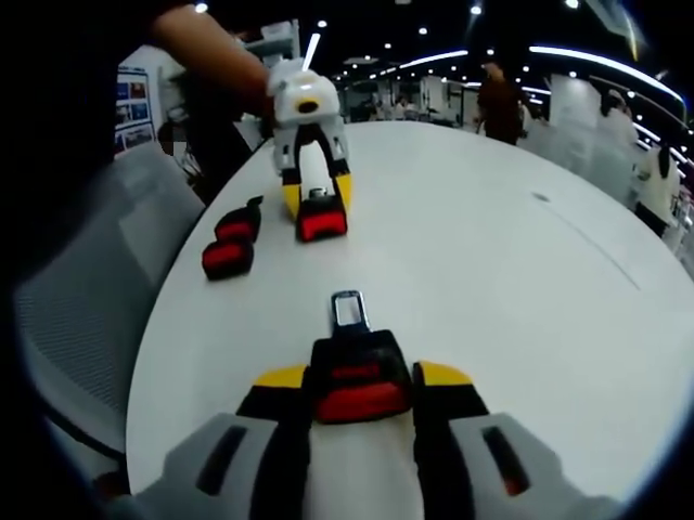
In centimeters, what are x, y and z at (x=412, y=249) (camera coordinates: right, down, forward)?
(5.5, -1.5, 21.4)

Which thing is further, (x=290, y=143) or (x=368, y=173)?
(x=368, y=173)

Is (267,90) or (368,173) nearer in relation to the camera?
(267,90)

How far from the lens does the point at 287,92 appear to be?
18.4 centimetres

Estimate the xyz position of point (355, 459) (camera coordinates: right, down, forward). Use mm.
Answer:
(0, 98, 84)

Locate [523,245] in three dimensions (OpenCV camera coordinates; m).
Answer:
(0.190, -0.023, 0.207)

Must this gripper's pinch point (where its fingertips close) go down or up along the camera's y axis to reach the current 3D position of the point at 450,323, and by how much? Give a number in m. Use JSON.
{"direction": "up", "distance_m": 0.021}

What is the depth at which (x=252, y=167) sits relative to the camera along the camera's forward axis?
23.72 inches

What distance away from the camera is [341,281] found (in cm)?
18.8

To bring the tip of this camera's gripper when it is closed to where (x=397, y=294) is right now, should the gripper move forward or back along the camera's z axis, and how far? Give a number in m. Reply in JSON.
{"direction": "forward", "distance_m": 0.046}

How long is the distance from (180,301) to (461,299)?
260 millimetres

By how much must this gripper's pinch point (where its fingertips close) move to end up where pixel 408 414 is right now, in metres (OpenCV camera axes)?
(0.025, 0.018, -0.024)

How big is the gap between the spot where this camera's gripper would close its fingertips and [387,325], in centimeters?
3.8

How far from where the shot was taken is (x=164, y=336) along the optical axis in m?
0.147

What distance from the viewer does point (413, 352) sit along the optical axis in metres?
0.132

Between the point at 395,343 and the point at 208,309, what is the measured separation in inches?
6.38

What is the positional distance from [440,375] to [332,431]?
0.212 feet

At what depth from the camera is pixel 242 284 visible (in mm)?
194

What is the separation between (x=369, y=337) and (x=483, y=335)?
0.081 meters

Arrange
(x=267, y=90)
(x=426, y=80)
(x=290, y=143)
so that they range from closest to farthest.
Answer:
(x=267, y=90) < (x=290, y=143) < (x=426, y=80)

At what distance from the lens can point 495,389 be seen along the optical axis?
0.103 metres

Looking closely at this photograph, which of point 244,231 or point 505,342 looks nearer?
point 505,342

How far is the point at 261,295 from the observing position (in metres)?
0.182

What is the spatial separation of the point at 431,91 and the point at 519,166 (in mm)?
5824

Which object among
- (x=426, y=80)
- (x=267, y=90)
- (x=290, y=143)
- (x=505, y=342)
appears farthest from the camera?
(x=426, y=80)

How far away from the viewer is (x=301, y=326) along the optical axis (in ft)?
0.509

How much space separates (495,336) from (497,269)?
7.7cm
